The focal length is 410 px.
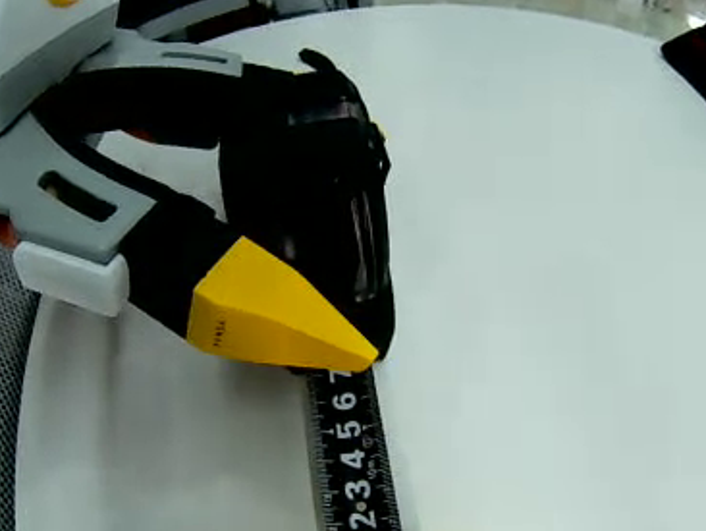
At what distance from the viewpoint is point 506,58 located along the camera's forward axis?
11.36 inches

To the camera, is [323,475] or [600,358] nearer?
[323,475]

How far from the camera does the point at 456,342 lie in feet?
0.49

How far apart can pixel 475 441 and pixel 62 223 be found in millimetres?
144

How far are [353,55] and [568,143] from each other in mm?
176

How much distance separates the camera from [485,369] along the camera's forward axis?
0.464 ft

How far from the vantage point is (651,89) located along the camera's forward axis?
0.28m

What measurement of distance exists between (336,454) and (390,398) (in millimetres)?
38

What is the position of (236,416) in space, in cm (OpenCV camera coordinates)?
(-4.4, 5.4, 14.0)

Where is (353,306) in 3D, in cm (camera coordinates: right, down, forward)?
(0.0, 1.1, 11.5)

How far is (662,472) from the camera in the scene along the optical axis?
10.9 cm

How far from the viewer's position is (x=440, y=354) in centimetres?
14.7

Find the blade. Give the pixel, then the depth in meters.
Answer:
(353, 477), 0.102 meters

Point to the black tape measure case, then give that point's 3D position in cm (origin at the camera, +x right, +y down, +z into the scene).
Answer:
[311,199], at (-1.1, -1.7, 10.5)

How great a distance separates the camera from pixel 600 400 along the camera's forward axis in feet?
0.42

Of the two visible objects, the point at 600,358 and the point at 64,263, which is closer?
the point at 64,263

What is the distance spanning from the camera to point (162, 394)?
0.484 feet

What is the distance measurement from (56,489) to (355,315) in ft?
0.50
